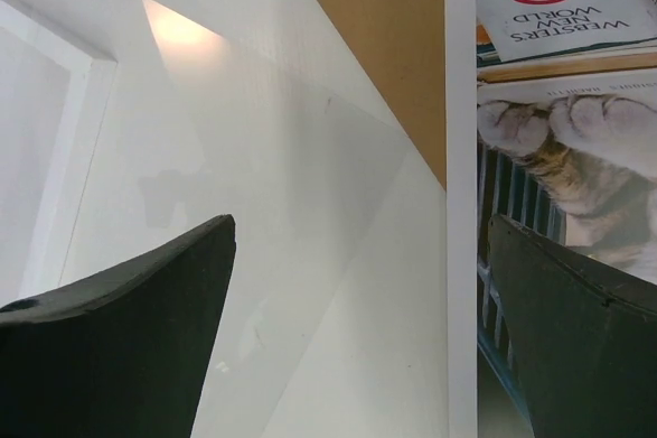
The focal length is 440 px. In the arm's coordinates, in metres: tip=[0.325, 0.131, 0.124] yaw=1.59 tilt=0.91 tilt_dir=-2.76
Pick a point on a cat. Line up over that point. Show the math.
Cat: at (625, 167)
Spot straight below the gripper: (441, 196)
Gap right in the picture ≈ 0.089 m
Gap up in the picture ≈ 0.017 m
Picture right, in the arm's axes = (cos(yaw), sin(yaw)) = (cos(1.59), sin(1.59)) = (-0.019, 1.000)
Picture up, in the arm's axes = (-sin(yaw), cos(yaw)) = (-1.000, -0.019)
Move = gap right × picture right + gap up × picture up = 0.089 × (-0.019, 1.000) + 0.017 × (-1.000, -0.019) = (-0.019, 0.089) m
Goal = tip + move = (0.325, 0.131) + (-0.019, 0.089) = (0.306, 0.220) m
Distance to move = √((-0.019)² + 0.089²) = 0.091 m
Already lined up (within 0.02 m)? 0.091 ≥ 0.02, so no
